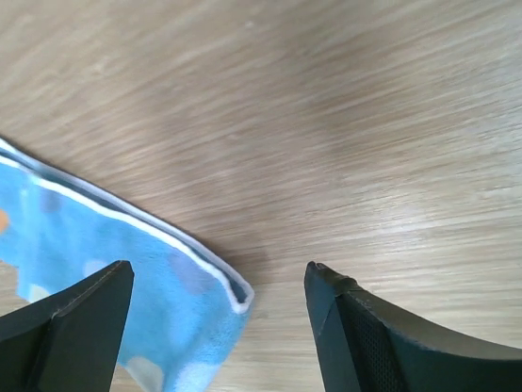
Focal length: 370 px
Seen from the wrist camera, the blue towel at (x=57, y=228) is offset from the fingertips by 0.13 m to the left.
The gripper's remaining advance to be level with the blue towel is 0.11 m.
